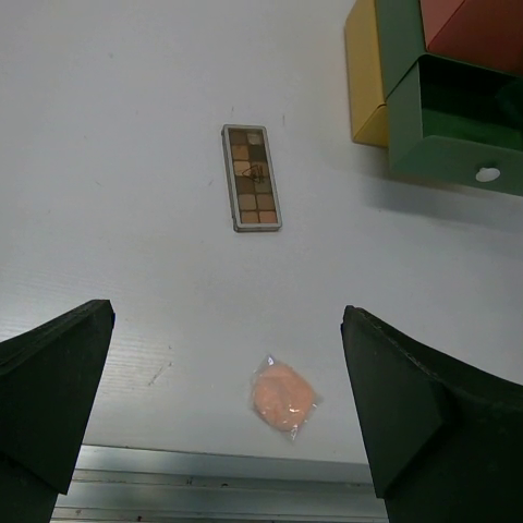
> Would a 0.03 m slot accommodate the wrapped puff @ (282, 398) widthwise? (yes/no)
No.
> Work out how far the wrapped puff @ (282, 398) is from the camera's viewpoint.
Roughly 0.403 m.
> Depth of the brown palette @ (252, 193) from the viewer?
Roughly 0.471 m.
